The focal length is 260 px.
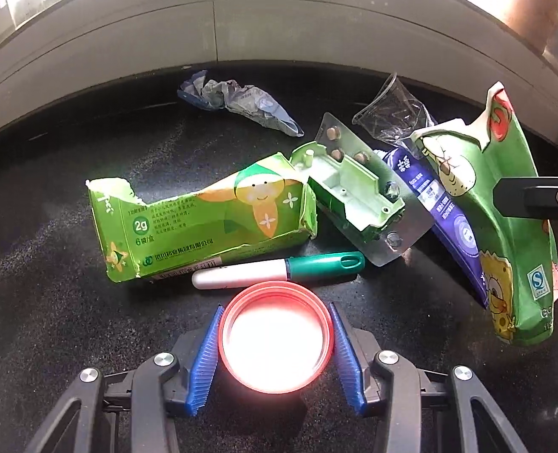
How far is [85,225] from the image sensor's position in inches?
6.48

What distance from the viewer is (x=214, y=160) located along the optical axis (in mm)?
204

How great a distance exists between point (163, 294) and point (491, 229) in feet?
0.603

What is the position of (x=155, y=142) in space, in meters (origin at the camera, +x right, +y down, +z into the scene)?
(-0.115, -0.081, 0.218)

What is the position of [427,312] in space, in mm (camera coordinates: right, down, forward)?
(96, 54, 142)

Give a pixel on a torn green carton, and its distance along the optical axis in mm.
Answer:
(204, 223), 128 mm

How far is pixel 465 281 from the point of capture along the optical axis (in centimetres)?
15.5

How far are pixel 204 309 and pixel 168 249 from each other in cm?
4.0

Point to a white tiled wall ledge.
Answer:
(272,28)

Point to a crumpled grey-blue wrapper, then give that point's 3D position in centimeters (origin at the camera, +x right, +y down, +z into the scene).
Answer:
(238, 99), at (-3.8, -12.1, 22.6)

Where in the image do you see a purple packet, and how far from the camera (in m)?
(438, 206), 0.169 m

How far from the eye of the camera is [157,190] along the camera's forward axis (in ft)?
0.607

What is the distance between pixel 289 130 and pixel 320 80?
0.290 ft

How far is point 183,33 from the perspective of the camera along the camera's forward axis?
0.665 ft

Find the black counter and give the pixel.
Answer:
(38, 316)

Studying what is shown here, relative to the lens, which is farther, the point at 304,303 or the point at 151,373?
the point at 304,303

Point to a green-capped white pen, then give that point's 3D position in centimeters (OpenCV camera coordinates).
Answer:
(276, 267), at (-0.1, 2.2, 14.0)

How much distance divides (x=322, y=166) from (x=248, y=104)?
0.106 metres

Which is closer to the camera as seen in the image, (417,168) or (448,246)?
(448,246)

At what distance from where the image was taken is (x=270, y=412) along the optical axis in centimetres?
10.9

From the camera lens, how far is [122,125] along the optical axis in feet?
0.778

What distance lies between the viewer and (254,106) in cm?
22.0

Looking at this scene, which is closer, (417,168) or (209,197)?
(209,197)
